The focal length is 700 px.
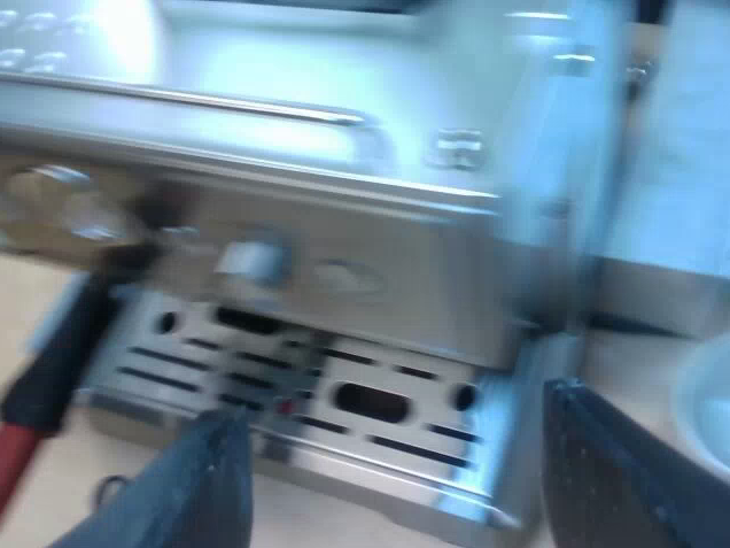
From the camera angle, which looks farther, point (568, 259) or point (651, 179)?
point (651, 179)

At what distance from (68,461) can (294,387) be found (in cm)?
20.1

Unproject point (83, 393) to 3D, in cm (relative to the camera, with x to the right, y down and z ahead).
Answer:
(-19.4, 8.3, 48.9)

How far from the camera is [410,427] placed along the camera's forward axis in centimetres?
42.3

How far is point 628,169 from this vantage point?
45.7 cm

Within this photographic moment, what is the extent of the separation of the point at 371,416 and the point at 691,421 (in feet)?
0.597

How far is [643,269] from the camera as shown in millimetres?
423

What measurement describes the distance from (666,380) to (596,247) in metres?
0.108

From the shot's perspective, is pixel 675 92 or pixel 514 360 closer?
pixel 514 360

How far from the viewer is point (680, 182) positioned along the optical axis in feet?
1.461

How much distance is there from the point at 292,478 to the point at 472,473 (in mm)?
127

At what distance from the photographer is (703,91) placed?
0.481 metres

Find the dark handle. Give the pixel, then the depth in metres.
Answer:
[65,344], 0.344 metres

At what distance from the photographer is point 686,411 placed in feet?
1.256

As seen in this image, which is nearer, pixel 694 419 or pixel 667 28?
pixel 694 419

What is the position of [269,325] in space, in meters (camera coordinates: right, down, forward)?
(-0.066, 0.036, 0.486)

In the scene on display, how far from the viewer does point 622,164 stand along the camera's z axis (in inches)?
18.13

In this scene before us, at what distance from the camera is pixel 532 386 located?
424 millimetres
